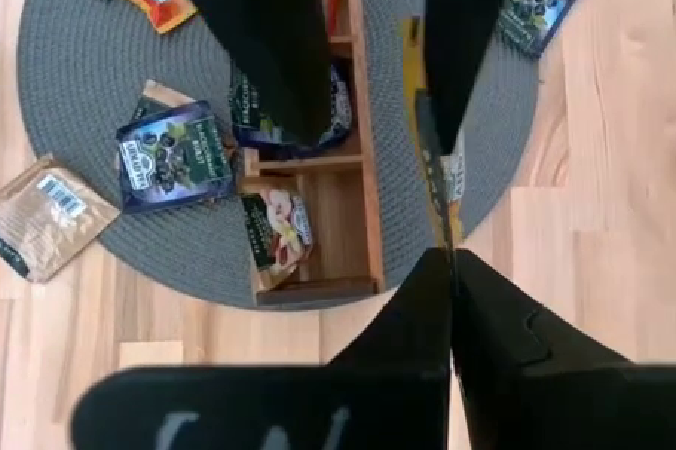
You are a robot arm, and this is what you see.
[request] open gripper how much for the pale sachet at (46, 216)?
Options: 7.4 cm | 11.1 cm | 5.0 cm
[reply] 7.4 cm
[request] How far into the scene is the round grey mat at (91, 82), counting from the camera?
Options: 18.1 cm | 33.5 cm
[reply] 33.5 cm
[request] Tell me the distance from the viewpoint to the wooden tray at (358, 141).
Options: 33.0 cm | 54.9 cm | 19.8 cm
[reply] 33.0 cm
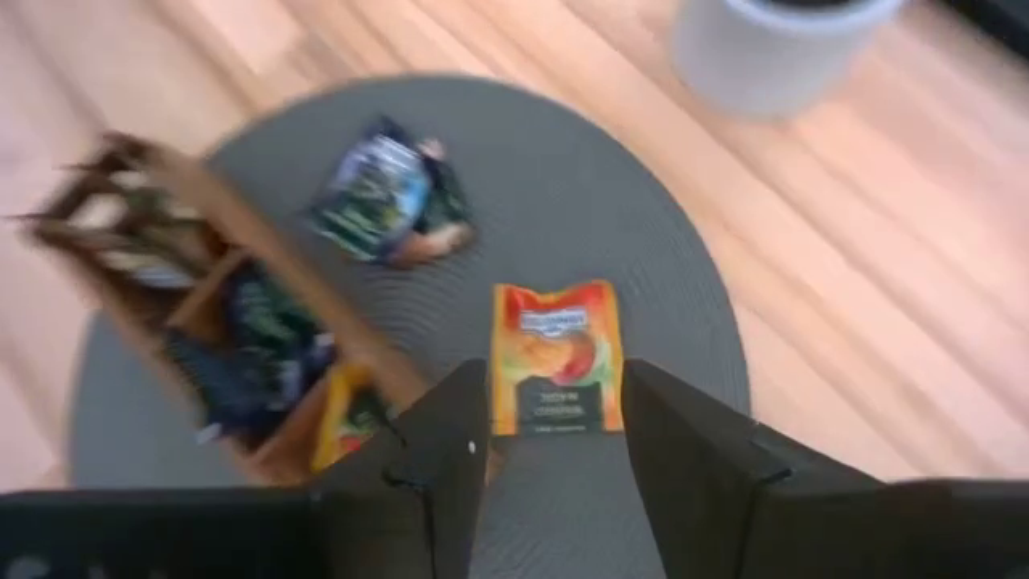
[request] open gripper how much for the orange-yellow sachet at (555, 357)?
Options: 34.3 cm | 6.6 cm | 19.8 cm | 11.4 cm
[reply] 6.6 cm
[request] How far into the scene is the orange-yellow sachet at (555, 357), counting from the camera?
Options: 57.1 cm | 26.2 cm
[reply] 26.2 cm
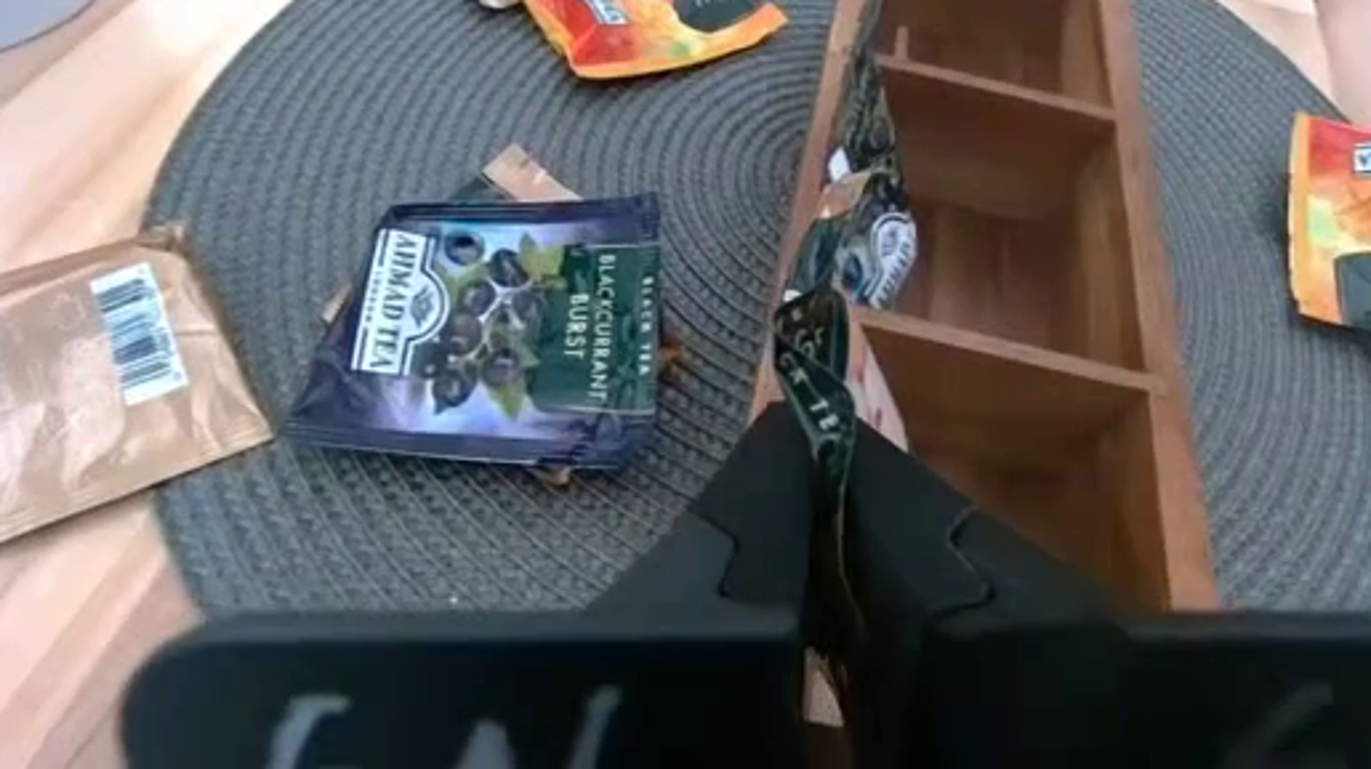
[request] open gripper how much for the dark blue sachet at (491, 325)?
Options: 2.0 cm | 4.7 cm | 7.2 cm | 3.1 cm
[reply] 7.2 cm
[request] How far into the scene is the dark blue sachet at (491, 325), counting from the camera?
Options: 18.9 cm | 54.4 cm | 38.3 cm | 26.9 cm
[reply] 18.9 cm
